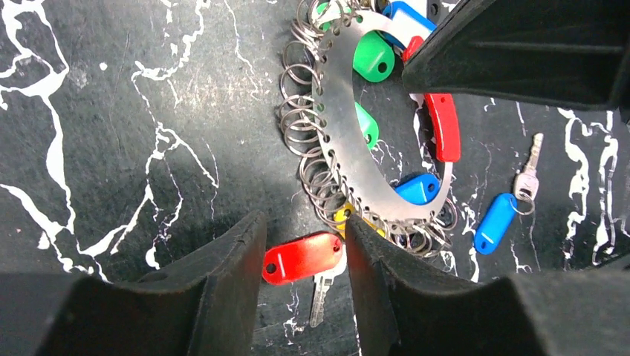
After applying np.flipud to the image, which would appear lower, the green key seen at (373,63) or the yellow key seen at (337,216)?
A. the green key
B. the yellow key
A
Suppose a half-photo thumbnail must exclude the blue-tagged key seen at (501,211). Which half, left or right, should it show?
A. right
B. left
B
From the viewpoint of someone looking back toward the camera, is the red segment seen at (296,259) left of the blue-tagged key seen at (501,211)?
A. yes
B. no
B
